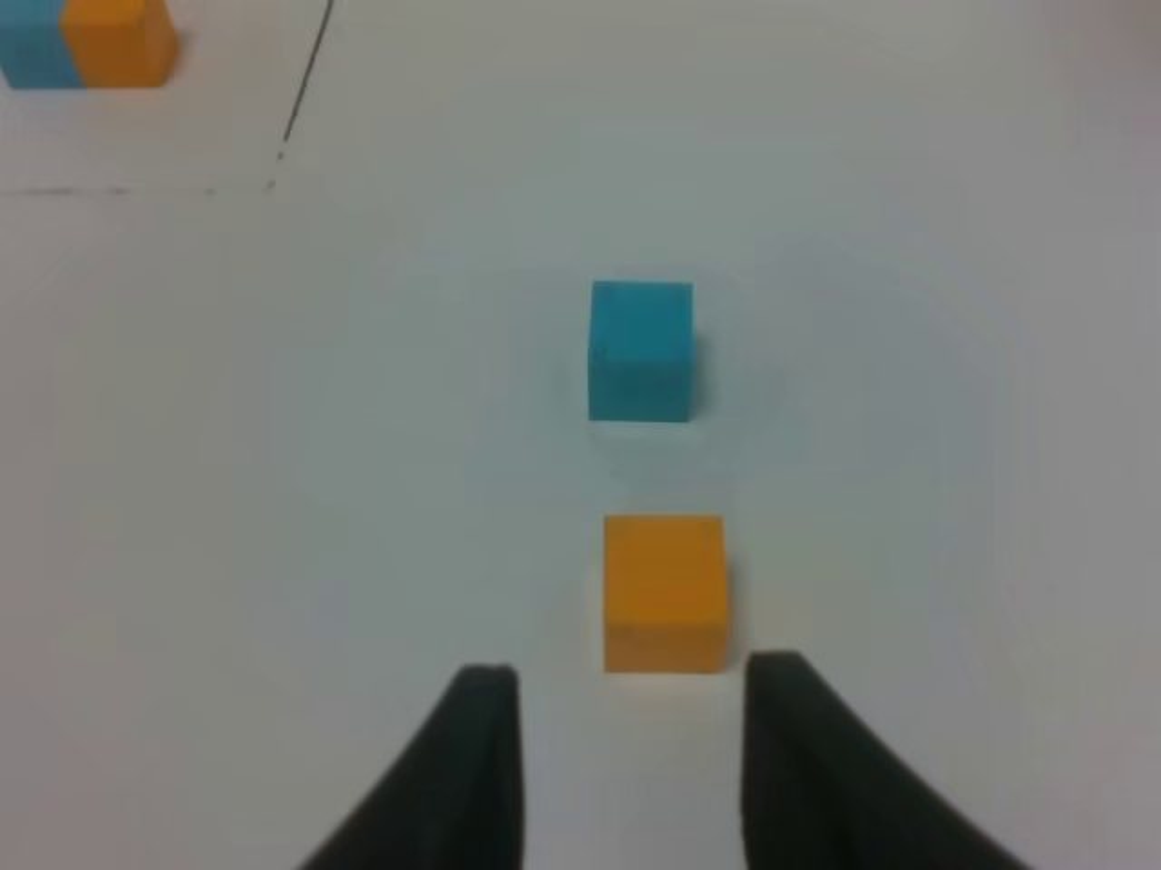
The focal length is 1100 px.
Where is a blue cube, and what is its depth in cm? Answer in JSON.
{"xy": [641, 350], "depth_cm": 40.9}
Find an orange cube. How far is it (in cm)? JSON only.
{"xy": [664, 591], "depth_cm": 35.1}
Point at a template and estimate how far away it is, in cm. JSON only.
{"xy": [82, 40], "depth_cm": 54.7}
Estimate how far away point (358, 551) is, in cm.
40.3
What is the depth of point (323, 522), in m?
0.410
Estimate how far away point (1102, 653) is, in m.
0.383
